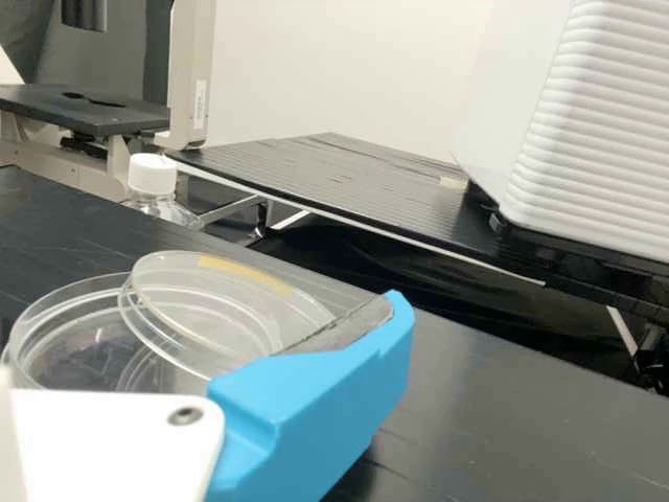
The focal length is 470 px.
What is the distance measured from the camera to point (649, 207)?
320 mm

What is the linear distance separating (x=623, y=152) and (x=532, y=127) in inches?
2.33

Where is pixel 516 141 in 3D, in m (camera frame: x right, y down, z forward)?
(0.142, -0.084, 0.367)

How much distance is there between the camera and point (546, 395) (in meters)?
0.183

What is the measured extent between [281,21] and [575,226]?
31.04 inches

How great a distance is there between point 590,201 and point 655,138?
0.054 meters

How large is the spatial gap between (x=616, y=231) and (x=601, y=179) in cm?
4.0

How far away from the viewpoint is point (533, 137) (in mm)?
328

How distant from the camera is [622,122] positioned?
0.301 m

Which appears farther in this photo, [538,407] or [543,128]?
[543,128]

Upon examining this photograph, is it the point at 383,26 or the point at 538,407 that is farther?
the point at 383,26

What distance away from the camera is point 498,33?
0.549 meters

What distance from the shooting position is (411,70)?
896 millimetres

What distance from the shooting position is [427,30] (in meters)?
0.864

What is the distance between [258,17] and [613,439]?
0.976 metres

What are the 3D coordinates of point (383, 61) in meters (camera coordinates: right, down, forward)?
(0.093, -0.361, 0.905)

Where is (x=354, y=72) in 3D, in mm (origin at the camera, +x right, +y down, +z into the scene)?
(40, -347, 927)

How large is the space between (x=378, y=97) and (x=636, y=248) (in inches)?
26.89

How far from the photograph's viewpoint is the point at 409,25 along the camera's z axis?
86.9 cm

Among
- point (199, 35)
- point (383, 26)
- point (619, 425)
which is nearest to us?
point (619, 425)

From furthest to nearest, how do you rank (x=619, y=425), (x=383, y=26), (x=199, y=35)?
1. (x=383, y=26)
2. (x=199, y=35)
3. (x=619, y=425)

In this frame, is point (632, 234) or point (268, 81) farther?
point (268, 81)

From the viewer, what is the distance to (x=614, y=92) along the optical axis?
295mm
